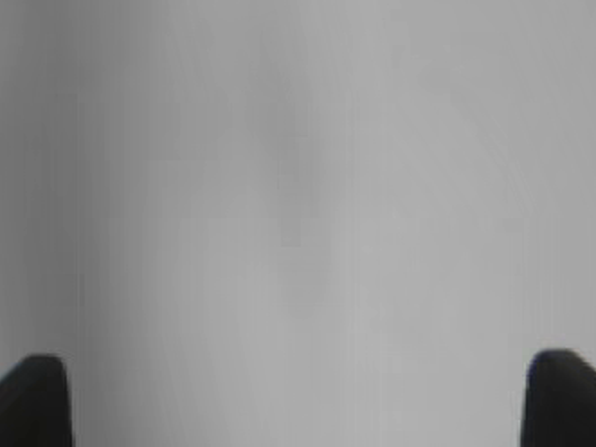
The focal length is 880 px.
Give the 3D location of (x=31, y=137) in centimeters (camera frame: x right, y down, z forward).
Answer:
(-10.2, -3.3, 33.5)

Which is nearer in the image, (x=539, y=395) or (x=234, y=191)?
(x=539, y=395)

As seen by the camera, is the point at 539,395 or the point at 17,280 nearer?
the point at 539,395

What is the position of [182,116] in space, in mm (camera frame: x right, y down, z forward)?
(-44, -41, 335)

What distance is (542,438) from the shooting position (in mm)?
114

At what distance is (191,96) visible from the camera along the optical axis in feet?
1.096

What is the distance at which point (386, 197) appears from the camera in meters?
0.336

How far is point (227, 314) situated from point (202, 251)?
0.085ft

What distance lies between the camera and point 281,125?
33.4 centimetres

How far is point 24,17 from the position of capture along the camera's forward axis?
332 millimetres

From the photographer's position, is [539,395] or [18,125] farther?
[18,125]

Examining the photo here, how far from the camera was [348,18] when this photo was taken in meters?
0.332

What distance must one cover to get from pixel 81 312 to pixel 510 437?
169 mm

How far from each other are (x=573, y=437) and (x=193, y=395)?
25.2 cm

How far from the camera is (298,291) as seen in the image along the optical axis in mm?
339

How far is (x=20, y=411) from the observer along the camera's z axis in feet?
0.336

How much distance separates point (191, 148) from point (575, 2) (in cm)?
15.4

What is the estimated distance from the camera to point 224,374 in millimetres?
342

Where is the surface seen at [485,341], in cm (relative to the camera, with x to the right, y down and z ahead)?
(7.0, 4.4, 34.0)

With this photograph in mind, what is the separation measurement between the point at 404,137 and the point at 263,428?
12.2 centimetres

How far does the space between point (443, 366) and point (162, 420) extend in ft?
0.356
